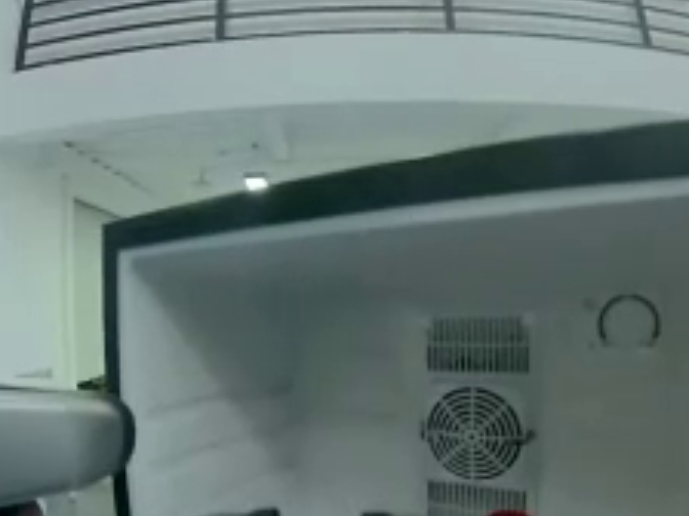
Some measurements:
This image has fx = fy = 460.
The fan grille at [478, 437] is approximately 8.2 cm in width.
